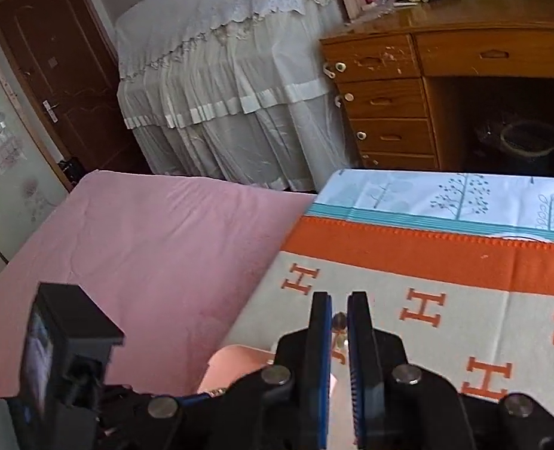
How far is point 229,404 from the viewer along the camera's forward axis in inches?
2.78

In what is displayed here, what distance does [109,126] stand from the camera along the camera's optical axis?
3.013 metres

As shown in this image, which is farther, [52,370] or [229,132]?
[229,132]

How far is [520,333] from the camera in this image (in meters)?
0.297

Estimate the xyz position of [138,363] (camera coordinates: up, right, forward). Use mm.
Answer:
(-283, -293, 681)

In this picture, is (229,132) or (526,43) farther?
(229,132)

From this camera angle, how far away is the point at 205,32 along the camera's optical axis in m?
1.416

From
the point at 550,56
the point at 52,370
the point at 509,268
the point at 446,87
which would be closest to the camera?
the point at 52,370

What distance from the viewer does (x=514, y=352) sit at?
28.8cm

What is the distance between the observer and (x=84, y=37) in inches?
103.08

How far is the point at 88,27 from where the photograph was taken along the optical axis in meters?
2.612

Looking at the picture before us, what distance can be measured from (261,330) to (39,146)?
242.8 cm

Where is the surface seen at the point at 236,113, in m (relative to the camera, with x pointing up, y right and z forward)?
(0.467, -0.178, 1.496)

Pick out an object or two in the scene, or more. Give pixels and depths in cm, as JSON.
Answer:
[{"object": "wooden desk", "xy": [504, 69], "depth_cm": 82.9}]

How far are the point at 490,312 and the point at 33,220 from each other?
8.803 ft

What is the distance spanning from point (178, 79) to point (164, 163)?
0.745 m

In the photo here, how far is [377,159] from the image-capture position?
1389mm

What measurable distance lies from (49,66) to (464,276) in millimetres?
3313
